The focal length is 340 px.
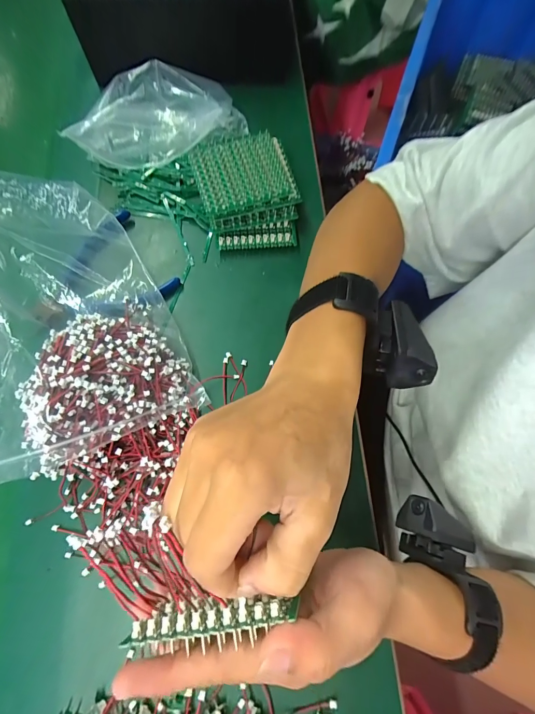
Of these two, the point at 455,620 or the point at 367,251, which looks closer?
the point at 455,620

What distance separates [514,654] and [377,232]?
13.47 inches

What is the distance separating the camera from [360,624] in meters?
0.153

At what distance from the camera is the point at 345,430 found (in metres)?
0.173

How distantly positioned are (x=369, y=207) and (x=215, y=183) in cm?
15.2

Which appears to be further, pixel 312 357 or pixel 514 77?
pixel 514 77

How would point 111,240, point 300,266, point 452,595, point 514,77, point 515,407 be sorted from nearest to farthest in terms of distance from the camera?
point 452,595, point 515,407, point 111,240, point 300,266, point 514,77

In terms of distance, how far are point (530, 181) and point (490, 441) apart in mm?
191

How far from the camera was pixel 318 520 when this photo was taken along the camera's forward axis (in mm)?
153

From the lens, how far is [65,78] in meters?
0.414

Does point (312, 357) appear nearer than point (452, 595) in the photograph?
Yes

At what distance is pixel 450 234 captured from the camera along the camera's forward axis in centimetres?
25.9

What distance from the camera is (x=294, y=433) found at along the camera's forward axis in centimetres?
15.4

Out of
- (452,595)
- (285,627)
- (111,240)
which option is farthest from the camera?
(111,240)

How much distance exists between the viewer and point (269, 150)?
0.347 metres

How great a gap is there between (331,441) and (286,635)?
3.24 inches

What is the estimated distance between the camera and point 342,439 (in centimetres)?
16.9

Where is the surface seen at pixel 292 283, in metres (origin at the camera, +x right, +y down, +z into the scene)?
(0.026, -0.078, 0.360)

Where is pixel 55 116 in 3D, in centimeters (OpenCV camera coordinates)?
(-27.2, -30.8, 43.6)

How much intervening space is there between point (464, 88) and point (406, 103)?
1.348ft

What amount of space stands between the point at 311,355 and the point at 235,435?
0.073 meters

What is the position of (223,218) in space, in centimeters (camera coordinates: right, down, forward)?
(-4.4, -13.6, 33.4)

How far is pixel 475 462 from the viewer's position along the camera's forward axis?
0.950 ft
